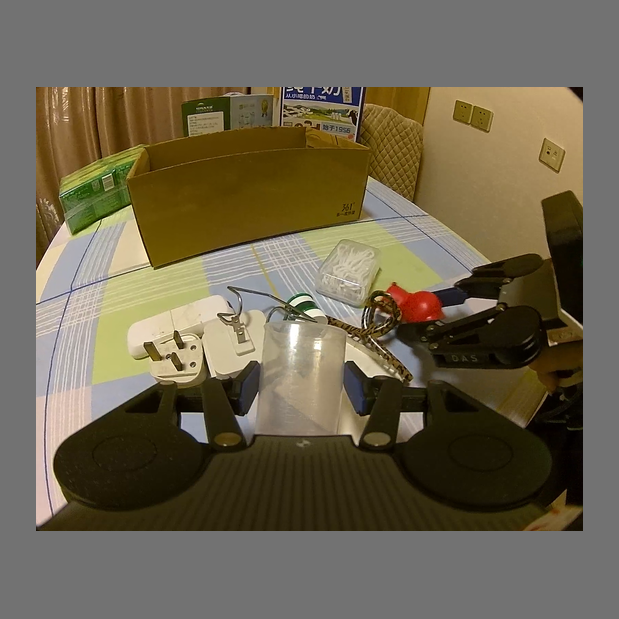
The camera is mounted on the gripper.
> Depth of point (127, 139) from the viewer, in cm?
91.4
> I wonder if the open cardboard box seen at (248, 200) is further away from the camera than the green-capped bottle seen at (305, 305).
yes
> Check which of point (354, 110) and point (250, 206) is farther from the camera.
point (354, 110)
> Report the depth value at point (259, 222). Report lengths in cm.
33.0
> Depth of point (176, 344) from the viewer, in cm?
19.2
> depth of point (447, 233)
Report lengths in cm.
42.7
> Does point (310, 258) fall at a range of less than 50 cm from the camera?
yes
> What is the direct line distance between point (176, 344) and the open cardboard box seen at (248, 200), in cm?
19.8
